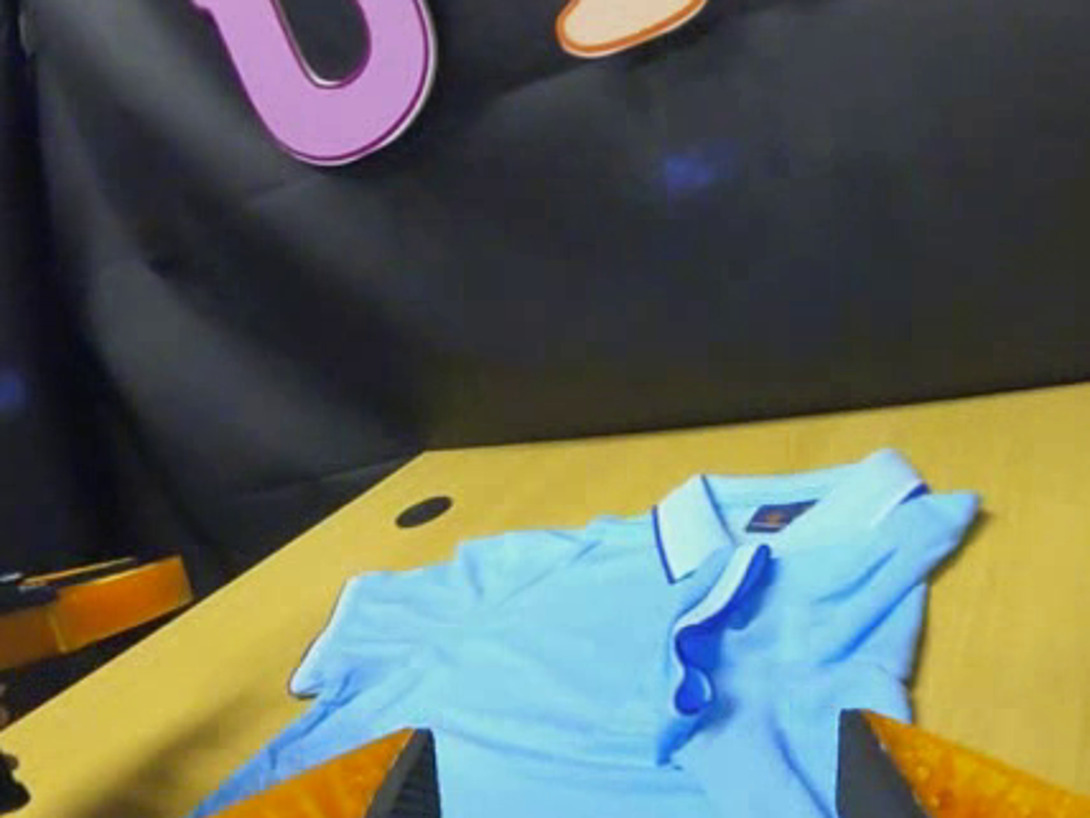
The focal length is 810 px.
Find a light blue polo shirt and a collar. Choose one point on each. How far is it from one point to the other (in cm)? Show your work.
Light blue polo shirt: at (620, 620), depth ≈ 44.3 cm
Collar: at (846, 493), depth ≈ 46.7 cm
Offset in the image plane ≈ 15.5 cm
Depth offset = 46.7 − 44.3 = 2.4 cm
Distance = √(offset in the image plane² + depth offset²) = √(15.5² + 2.4²) = 15.7 cm
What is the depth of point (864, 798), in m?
0.124
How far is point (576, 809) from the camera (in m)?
0.282
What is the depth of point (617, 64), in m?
0.558
